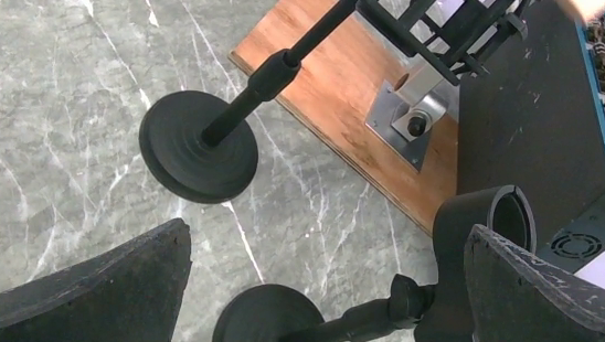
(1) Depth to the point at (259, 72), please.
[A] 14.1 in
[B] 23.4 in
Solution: [A]
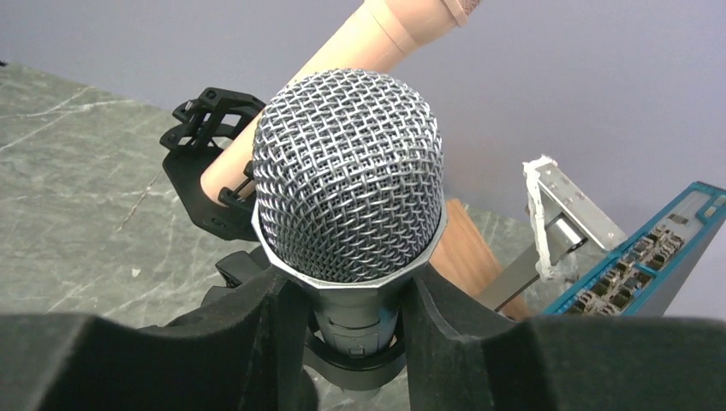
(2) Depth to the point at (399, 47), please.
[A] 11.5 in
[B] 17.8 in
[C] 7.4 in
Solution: [C]
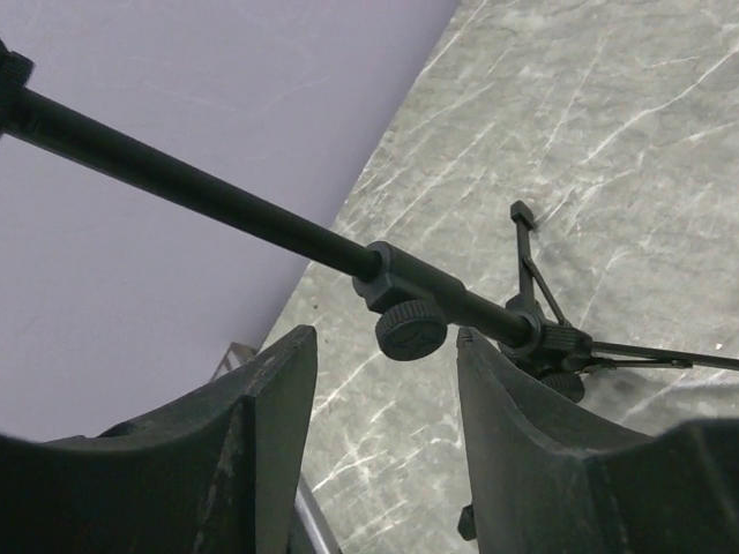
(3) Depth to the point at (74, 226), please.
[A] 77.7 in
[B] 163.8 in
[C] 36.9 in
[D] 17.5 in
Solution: [D]
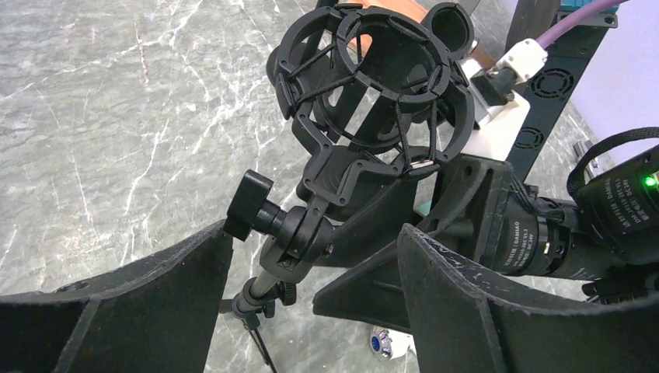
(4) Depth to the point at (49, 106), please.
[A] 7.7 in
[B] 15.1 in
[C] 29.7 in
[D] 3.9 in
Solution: [B]
